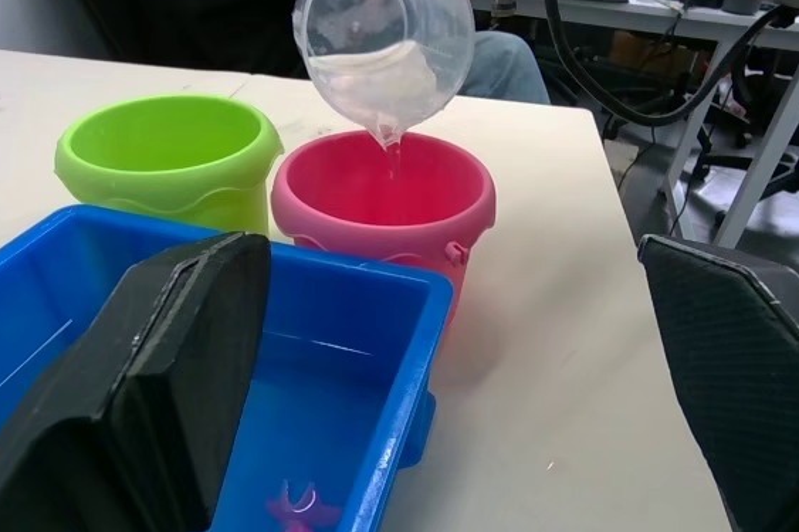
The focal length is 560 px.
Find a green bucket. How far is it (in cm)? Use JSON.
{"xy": [202, 169], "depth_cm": 27.1}
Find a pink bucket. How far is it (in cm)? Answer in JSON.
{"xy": [388, 214], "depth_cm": 33.4}
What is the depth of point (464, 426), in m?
0.27
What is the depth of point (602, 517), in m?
0.24
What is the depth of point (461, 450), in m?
0.26
